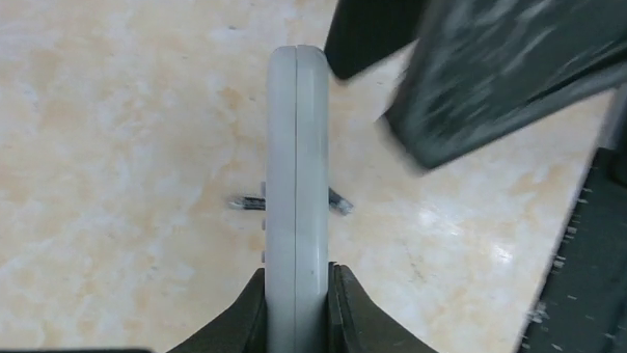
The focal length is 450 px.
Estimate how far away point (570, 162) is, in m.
0.36
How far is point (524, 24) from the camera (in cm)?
6.6
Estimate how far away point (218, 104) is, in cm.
34.0
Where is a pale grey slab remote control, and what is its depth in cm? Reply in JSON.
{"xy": [296, 178], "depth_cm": 11.4}
